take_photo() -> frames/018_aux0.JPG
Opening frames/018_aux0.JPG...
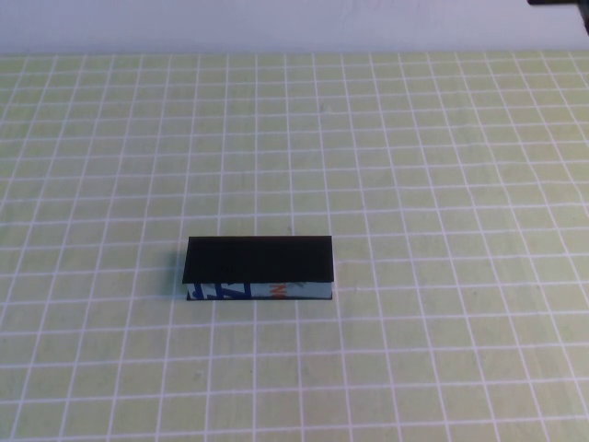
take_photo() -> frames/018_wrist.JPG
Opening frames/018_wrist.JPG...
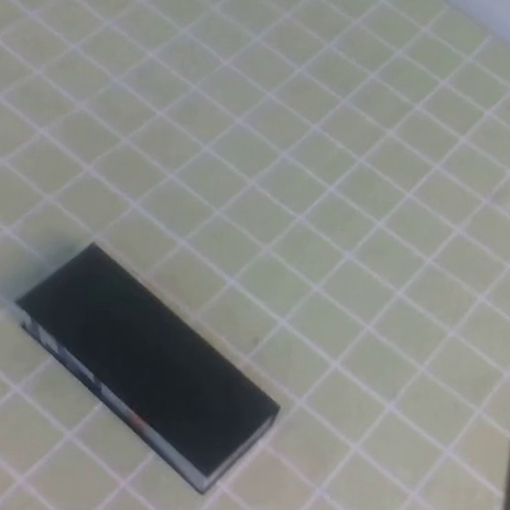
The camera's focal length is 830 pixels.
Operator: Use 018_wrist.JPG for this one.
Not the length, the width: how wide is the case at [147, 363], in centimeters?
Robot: 7.3 cm.
